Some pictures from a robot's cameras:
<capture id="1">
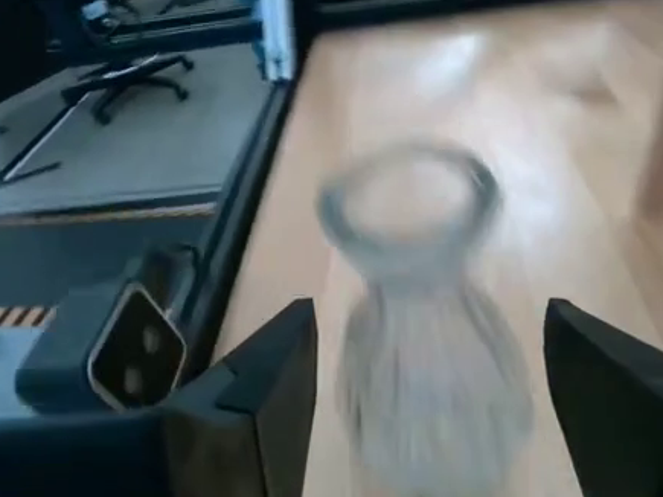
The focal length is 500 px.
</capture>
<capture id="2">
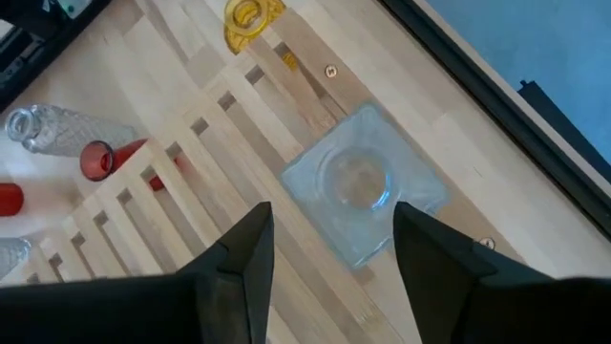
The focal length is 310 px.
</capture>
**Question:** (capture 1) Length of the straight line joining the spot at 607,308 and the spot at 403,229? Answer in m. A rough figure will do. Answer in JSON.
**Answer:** {"answer_m": 0.1}

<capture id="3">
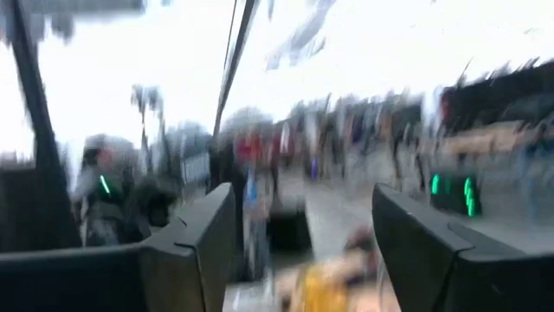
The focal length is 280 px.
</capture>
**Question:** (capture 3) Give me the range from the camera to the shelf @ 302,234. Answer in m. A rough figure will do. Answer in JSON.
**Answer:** {"answer_m": 2.9}

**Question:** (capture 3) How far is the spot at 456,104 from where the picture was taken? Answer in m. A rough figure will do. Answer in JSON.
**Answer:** {"answer_m": 3.3}

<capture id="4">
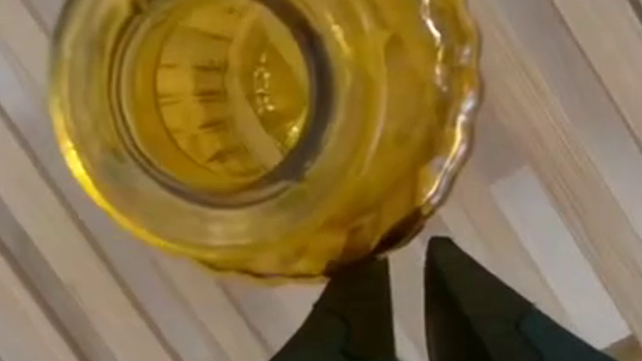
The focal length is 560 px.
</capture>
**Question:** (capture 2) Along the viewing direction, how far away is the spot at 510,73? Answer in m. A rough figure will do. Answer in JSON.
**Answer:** {"answer_m": 1.1}

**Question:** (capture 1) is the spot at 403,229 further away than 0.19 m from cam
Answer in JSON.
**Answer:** {"answer": true}

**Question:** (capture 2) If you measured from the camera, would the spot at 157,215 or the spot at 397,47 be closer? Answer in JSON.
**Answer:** {"answer": "spot at 157,215"}

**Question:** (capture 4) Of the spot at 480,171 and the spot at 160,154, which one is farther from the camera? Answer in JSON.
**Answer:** {"answer": "spot at 480,171"}

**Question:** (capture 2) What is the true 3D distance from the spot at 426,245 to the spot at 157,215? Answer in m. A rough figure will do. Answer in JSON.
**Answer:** {"answer_m": 0.2}

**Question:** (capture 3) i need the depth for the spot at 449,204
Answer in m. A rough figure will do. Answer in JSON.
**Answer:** {"answer_m": 2.9}

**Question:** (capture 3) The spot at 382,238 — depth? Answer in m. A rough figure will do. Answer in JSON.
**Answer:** {"answer_m": 0.1}

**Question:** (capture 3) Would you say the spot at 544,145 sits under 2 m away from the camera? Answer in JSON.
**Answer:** {"answer": false}

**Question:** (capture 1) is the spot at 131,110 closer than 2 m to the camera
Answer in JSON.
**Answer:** {"answer": false}

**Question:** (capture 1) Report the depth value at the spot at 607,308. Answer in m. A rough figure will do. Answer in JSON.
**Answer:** {"answer_m": 0.2}

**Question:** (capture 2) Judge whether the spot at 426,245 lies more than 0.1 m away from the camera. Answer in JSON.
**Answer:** {"answer": false}

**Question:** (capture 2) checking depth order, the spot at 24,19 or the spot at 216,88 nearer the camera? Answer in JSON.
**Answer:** {"answer": "spot at 216,88"}

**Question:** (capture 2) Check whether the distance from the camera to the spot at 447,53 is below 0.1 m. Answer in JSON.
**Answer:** {"answer": false}

